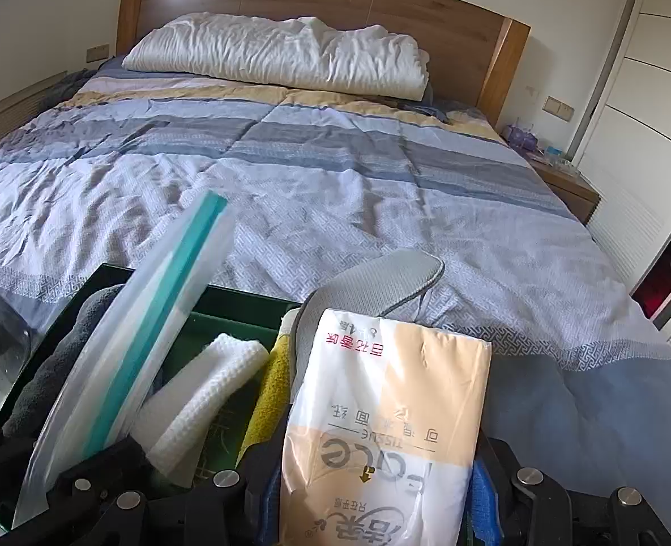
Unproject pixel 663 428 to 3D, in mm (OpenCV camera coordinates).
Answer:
(307, 135, 194)

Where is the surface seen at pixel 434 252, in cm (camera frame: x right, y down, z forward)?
(10.1, -2.3, 35.2)

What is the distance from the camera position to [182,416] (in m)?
0.16

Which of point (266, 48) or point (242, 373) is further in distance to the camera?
point (266, 48)

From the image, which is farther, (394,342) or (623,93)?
(623,93)

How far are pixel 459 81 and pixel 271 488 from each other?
56.94 inches

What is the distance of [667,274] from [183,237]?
1.50 m

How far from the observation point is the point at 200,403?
165 mm

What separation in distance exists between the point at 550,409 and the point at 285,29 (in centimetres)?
112.6

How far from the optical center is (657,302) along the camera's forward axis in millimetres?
875

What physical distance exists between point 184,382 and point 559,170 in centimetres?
143.1

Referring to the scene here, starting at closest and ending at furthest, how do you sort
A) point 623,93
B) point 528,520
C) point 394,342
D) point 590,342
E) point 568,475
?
point 528,520 < point 394,342 < point 568,475 < point 590,342 < point 623,93

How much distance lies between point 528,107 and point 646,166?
0.57m

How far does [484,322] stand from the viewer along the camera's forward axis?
0.27 metres

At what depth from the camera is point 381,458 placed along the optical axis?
76 millimetres

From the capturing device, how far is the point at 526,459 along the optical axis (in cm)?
17.7

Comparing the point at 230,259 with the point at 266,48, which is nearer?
the point at 230,259

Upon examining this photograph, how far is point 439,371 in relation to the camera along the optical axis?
0.278 feet

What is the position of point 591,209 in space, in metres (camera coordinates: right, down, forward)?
(1.014, -0.298, 1.129)

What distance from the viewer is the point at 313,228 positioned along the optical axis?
0.34 metres

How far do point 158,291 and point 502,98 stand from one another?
1449 millimetres

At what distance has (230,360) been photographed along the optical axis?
0.619 feet

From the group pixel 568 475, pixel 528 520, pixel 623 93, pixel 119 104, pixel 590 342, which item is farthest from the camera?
pixel 623 93
